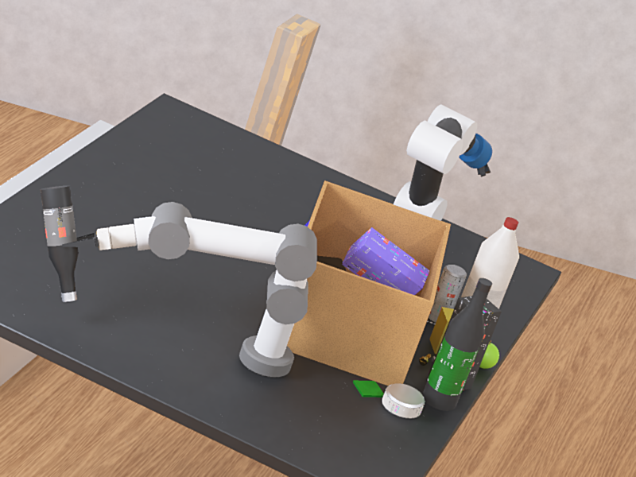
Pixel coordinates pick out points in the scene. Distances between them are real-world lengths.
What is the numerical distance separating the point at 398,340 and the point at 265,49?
111.14 inches

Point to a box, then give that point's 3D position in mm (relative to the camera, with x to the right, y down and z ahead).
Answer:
(385, 263), at (147, 55, 4469)

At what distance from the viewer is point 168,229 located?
161.62 inches

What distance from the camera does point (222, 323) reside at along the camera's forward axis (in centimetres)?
435.9

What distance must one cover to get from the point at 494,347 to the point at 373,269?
319 mm

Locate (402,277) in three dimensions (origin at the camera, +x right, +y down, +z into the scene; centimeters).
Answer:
(18.6, 8.6, 448.1)

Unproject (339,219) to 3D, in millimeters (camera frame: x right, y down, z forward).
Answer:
(49, -44, 4625)

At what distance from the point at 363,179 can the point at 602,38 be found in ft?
3.161

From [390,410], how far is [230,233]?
1.655 feet

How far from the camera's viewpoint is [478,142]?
5.117 m

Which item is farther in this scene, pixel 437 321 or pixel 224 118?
pixel 224 118

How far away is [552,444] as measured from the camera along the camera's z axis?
6.151 metres

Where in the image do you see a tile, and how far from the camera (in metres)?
(369, 389), 4.292 metres

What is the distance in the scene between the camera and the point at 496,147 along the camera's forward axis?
7.109m

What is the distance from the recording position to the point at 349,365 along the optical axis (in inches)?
170.51

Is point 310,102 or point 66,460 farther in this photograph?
point 310,102

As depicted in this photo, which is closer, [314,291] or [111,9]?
[314,291]

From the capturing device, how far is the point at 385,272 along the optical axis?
448.6 centimetres

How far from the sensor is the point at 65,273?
4126 mm
